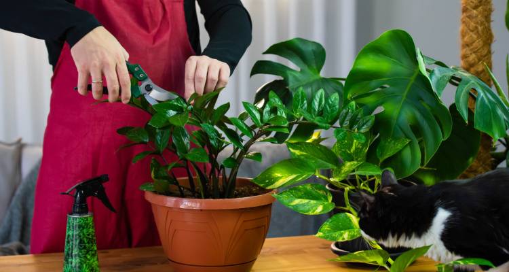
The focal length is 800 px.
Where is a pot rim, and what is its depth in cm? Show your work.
Location: (212, 202)
Endpoints: (148, 201), (275, 198)
Apparent size = √((275 − 148)² + (201 − 198)²) = 127 px
Actual size ≈ 21.2 cm
Distance from the camera = focal length × actual size ÷ apparent size = 800 × 21.2 ÷ 127 = 133.5 cm
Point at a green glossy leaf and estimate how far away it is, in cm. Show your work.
Location: (399, 99)
Endpoints: (376, 39), (425, 163)
Apparent size = √((425 − 376)² + (163 − 39)²) = 133 px
Actual size ≈ 23.8 cm
Distance from the camera = focal length × actual size ÷ apparent size = 800 × 23.8 ÷ 133 = 143.2 cm
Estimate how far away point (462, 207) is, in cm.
131.9
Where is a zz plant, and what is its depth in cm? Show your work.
Location: (213, 137)
Endpoints: (134, 159), (337, 106)
Apparent size = √((337 − 134)² + (159 − 106)²) = 210 px
Actual size ≈ 36.0 cm
Distance from the camera = focal length × actual size ÷ apparent size = 800 × 36.0 ÷ 210 = 137.1 cm
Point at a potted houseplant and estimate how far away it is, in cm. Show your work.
Location: (209, 182)
Endpoints: (189, 270), (227, 103)
Apparent size = √((227 − 189)² + (270 − 103)²) = 171 px
Actual size ≈ 29.2 cm
Distance from the camera = focal length × actual size ÷ apparent size = 800 × 29.2 ÷ 171 = 136.6 cm
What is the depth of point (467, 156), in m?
1.571
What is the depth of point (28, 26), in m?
1.415
